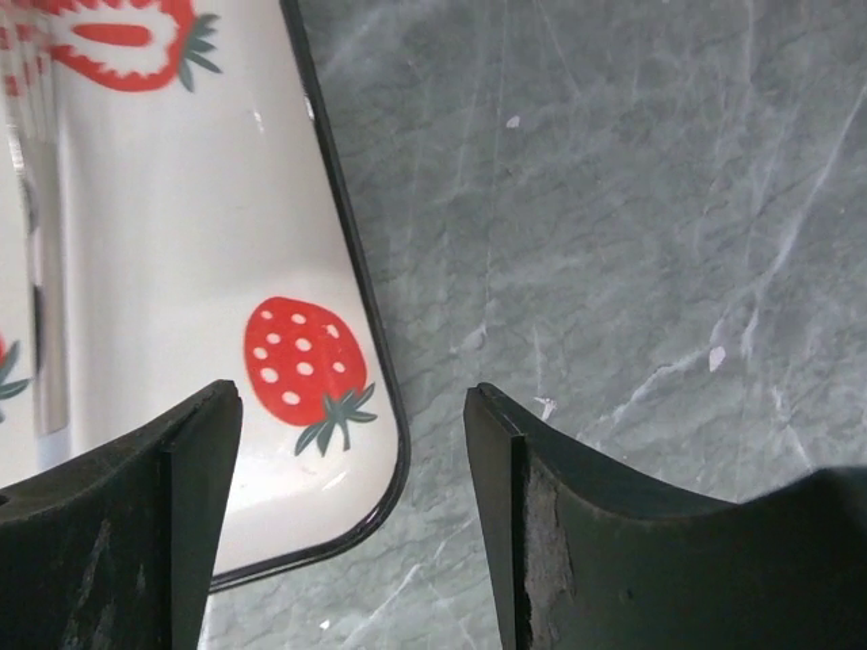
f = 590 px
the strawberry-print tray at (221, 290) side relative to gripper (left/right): Left
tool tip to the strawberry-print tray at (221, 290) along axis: 2.6 inches
